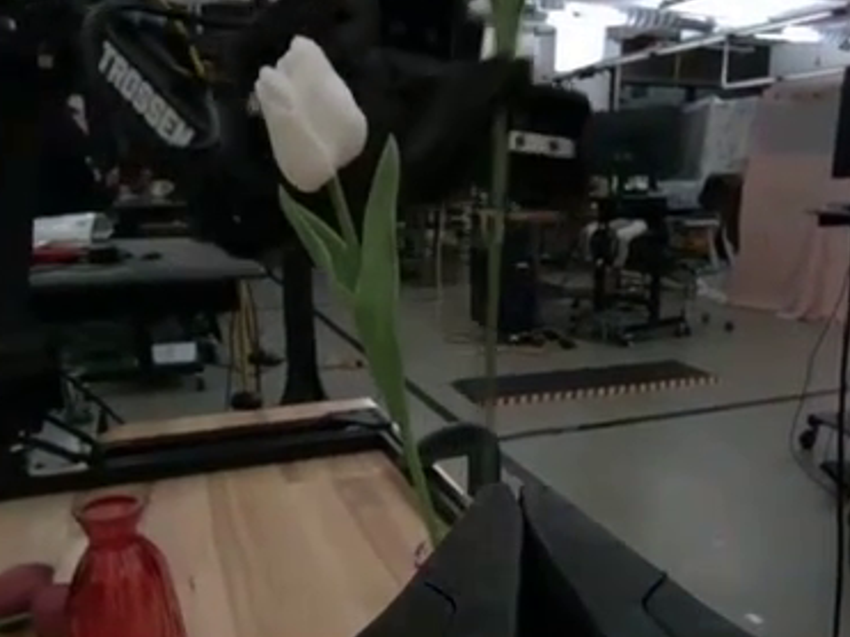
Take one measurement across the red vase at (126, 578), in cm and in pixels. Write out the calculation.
Real span ≈ 5.1 cm
Edge pixels: (73, 580), (171, 577)
Apparent span = √((171 − 73)² + (580 − 577)²) = 98 px
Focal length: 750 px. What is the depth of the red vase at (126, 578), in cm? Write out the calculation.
Depth = focal length × real span / apparent span = 750 × 5.1 / 98 = 39.0 cm
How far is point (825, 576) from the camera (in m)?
2.014
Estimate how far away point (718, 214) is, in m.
4.640
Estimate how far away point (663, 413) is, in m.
3.244
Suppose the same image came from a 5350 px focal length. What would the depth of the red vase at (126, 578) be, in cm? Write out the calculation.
Depth = focal length × real span / apparent span = 5350 × 5.1 / 98 = 278.4 cm
